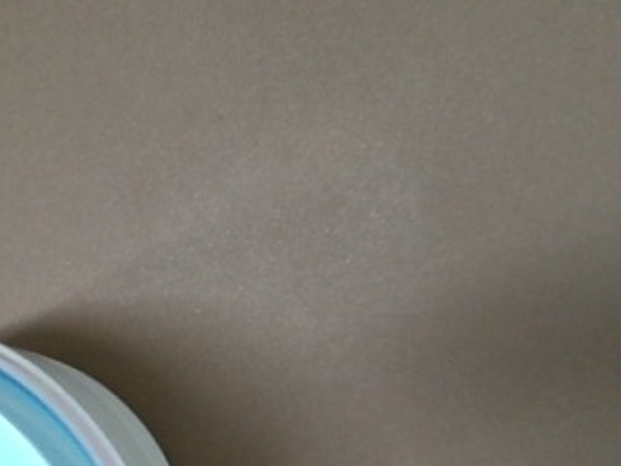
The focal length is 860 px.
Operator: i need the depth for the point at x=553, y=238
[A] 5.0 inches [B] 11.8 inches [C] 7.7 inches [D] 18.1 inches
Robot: C
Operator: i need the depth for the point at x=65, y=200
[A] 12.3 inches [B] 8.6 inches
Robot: B
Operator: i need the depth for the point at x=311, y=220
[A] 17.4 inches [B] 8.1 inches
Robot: B
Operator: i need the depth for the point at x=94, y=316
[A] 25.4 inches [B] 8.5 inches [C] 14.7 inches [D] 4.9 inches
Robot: B
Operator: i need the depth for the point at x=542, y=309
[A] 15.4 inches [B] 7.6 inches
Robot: B
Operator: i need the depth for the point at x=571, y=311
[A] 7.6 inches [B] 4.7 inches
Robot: A
